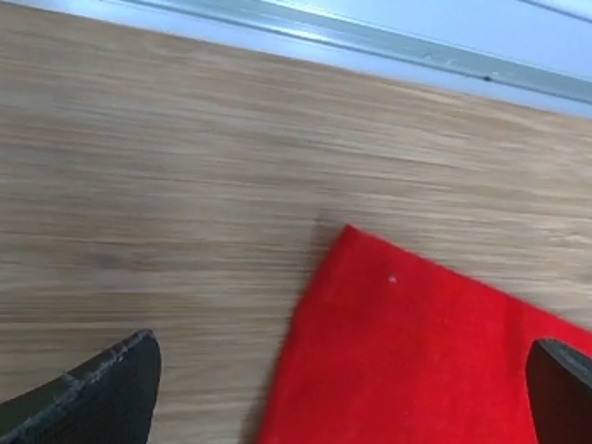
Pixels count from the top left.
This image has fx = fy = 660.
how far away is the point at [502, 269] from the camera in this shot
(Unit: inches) Approximately 7.8 in.
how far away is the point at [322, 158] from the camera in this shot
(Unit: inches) Approximately 6.8 in.
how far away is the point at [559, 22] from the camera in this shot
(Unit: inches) Approximately 8.4 in.
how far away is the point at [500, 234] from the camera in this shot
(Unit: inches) Approximately 7.8 in.
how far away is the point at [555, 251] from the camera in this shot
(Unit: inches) Approximately 8.1 in.
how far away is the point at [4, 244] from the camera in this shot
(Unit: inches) Approximately 5.7 in.
